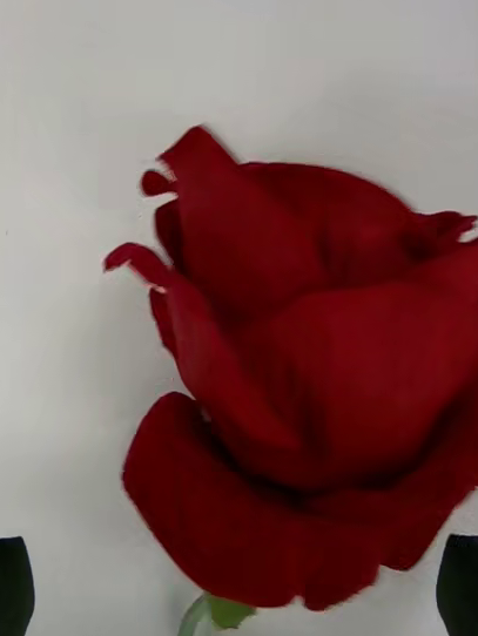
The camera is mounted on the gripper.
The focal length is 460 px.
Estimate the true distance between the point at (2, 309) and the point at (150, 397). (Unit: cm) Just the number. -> 6.0
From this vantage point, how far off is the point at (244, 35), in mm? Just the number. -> 138
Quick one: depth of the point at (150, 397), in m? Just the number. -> 0.135
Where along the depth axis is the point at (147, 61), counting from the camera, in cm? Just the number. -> 14.5
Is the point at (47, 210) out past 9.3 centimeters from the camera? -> yes
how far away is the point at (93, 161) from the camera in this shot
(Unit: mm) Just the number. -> 146
